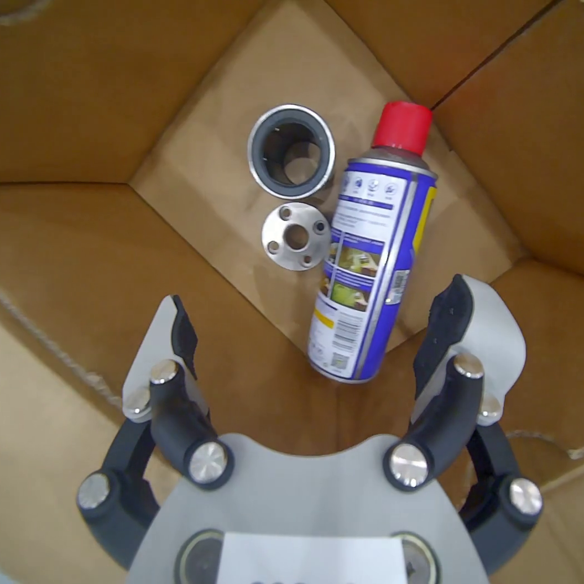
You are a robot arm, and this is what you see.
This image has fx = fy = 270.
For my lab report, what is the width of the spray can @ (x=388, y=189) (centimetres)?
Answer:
6.0 centimetres.
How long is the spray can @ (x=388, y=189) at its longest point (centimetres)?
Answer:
19.3 centimetres.
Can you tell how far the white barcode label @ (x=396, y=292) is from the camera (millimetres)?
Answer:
182 millimetres.
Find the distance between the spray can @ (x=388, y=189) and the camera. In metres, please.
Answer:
0.155 metres.
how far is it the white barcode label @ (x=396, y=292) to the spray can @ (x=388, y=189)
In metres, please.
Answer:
0.069 metres.
